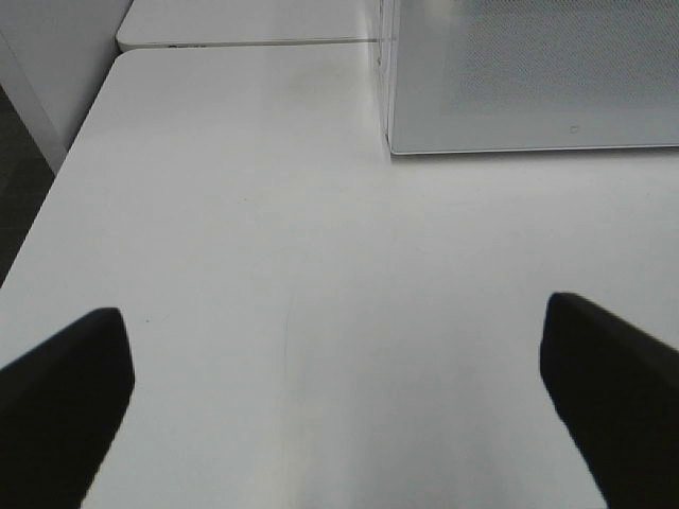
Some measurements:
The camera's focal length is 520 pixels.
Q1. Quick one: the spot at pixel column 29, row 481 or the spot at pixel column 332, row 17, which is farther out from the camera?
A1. the spot at pixel column 332, row 17

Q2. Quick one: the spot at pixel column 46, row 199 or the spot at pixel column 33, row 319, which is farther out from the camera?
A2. the spot at pixel column 46, row 199

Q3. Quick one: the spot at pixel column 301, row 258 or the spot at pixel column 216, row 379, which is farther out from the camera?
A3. the spot at pixel column 301, row 258

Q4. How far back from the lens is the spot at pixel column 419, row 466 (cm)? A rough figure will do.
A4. 34 centimeters

